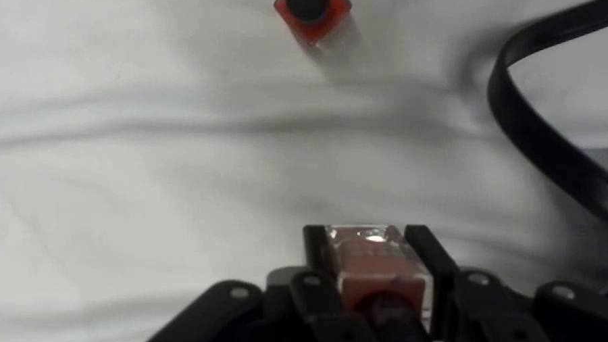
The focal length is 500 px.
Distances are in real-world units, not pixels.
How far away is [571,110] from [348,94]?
11.7 centimetres

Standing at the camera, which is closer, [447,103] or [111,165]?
[447,103]

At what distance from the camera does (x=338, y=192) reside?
29.1 centimetres

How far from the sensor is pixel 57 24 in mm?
276

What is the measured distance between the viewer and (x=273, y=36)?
273 millimetres

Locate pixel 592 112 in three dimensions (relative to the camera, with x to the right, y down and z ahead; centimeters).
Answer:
(15.1, -3.0, 27.1)

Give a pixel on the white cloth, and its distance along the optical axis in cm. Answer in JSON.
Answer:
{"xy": [80, 233], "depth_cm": 31.1}

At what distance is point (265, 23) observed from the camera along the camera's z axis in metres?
0.27

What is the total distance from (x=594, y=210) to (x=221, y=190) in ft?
0.62

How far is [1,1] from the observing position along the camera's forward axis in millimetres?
275

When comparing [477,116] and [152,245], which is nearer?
[477,116]

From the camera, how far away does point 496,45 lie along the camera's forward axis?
268 mm

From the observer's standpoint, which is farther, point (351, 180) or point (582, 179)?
point (351, 180)

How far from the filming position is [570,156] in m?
0.20

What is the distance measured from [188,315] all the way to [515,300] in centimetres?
8.2

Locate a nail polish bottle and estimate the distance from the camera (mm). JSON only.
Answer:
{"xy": [382, 288], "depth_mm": 134}

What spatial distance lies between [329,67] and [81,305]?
0.23m

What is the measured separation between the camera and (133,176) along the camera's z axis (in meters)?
0.30

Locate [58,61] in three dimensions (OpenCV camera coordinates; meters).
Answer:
(-0.142, -0.063, 0.281)
